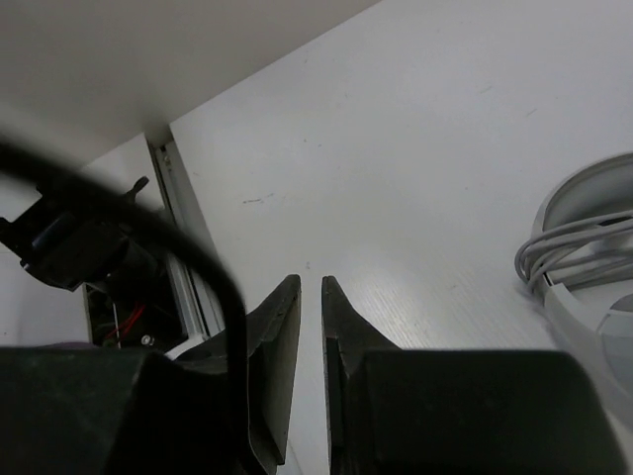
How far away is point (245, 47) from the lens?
0.596m

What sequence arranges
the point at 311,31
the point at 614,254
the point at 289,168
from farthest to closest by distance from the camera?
the point at 311,31 → the point at 289,168 → the point at 614,254

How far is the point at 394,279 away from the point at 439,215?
82 mm

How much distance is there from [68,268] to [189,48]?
381mm

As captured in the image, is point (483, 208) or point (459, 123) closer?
point (483, 208)

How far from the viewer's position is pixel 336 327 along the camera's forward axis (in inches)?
3.66

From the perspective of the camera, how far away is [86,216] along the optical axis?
0.332 m

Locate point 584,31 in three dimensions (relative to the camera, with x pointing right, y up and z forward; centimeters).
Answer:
(31.5, 24.7, 46.7)

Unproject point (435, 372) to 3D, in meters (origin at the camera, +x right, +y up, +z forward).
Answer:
(0.009, -0.012, 0.032)

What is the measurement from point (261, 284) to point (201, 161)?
0.785 ft

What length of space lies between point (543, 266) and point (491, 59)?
1.066ft

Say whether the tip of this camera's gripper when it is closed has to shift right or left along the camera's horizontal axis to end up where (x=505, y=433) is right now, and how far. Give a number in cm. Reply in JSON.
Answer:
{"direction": "right", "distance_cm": 2.0}

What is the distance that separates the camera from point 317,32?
634 millimetres

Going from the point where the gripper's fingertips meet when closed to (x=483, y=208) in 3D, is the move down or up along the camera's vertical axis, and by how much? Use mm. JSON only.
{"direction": "up", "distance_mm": 44}

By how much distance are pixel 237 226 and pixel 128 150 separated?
28.0 cm

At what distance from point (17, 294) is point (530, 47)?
729 millimetres

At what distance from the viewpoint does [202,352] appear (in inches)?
2.97

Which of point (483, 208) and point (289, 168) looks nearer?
point (483, 208)

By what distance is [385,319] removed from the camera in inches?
13.50

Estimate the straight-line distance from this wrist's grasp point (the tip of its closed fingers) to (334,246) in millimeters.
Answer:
252

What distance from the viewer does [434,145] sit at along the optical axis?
436 mm

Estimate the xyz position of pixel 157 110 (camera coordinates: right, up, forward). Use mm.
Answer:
(-262, 195, 604)

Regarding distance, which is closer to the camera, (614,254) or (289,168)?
(614,254)

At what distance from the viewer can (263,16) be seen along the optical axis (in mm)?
577

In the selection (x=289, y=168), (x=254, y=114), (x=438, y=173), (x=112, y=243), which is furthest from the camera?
(x=254, y=114)

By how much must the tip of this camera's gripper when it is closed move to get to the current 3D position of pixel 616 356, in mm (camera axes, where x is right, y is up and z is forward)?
(175, -52, 73)

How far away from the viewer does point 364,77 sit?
542mm
